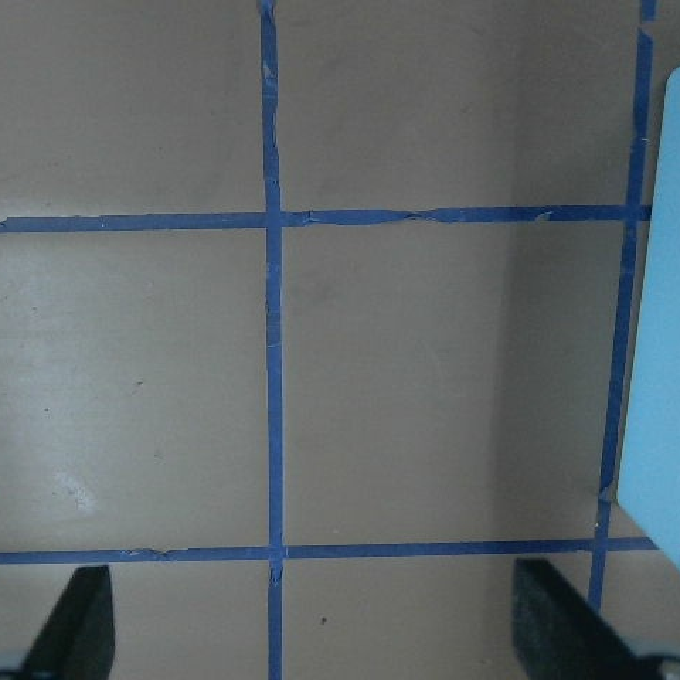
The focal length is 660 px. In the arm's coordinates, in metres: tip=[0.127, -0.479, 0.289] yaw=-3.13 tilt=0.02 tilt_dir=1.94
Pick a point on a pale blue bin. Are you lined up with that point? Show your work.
Pale blue bin: pixel (663, 485)
Where the gripper would land: (274, 367)
Error right in the picture ≈ 0.243 m
Error up in the picture ≈ -0.074 m
Picture right, in the arm's axes = (cos(yaw), sin(yaw)) = (cos(-3.13), sin(-3.13)) = (-1.000, -0.012)
Picture up, in the arm's axes = (-sin(yaw), cos(yaw)) = (0.012, -1.000)
Move = error right * picture right + error up * picture up = 0.243 * (-1.000, -0.012) + (-0.074) * (0.012, -1.000) = (-0.244, 0.071) m
Goal = tip + move = (0.127, -0.479) + (-0.244, 0.071) = (-0.117, -0.408) m
Distance to move = sqrt((-0.244)^2 + 0.071^2) = 0.254 m
Lined up (within 0.02 m)? 0.254 >= 0.02, so no
